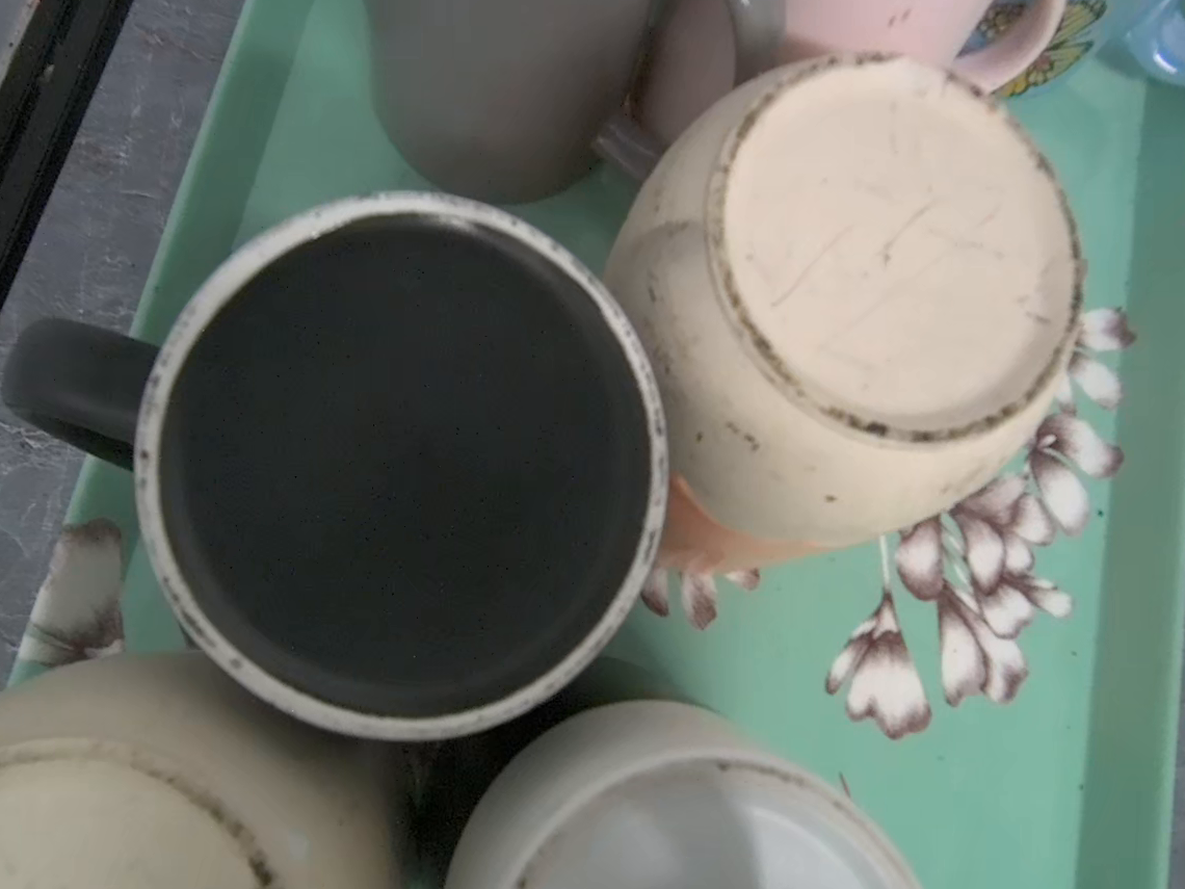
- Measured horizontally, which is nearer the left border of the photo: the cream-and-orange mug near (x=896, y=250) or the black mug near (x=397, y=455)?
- The black mug
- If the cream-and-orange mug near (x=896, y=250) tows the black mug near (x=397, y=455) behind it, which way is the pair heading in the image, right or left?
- Right
